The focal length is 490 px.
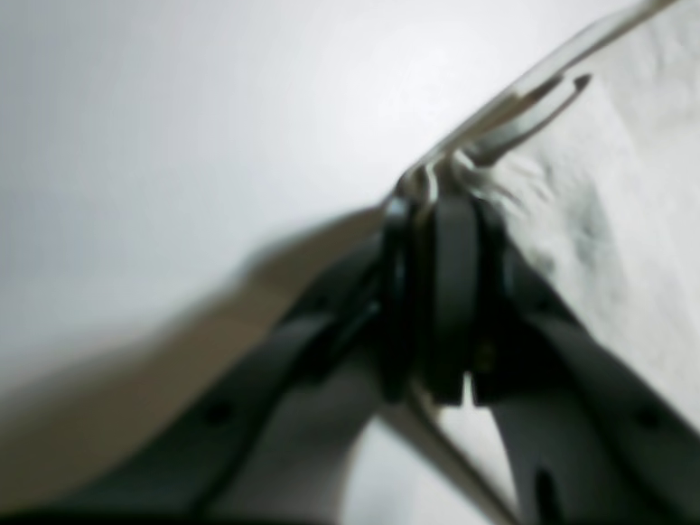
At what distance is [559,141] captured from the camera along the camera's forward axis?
128 millimetres

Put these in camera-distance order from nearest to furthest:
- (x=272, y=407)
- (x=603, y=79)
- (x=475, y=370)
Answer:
(x=272, y=407)
(x=475, y=370)
(x=603, y=79)

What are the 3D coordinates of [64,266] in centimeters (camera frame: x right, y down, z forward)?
(-5.7, 0.1, 11.1)

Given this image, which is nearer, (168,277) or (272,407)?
(272,407)

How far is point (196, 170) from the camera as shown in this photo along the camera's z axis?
11.4 cm

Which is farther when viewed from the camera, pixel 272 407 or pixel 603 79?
pixel 603 79

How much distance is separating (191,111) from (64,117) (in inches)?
0.91

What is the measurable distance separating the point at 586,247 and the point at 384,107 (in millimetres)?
69

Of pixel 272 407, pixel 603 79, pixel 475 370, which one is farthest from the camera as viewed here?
pixel 603 79

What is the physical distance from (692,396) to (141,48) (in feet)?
0.628

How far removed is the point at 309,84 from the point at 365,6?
2.3cm

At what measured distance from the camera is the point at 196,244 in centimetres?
11.7

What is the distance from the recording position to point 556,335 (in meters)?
0.074

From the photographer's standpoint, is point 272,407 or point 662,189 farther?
point 662,189

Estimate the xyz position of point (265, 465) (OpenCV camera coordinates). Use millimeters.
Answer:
(-10, 25, 64)

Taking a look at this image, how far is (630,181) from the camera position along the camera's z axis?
139mm

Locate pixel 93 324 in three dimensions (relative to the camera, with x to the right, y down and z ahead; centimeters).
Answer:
(-5.4, 1.3, 11.5)

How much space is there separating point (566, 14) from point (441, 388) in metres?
0.111

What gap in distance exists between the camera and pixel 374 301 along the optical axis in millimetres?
89

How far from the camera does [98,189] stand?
110mm

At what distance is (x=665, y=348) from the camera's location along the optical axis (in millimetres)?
148

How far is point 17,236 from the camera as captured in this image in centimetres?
10.8
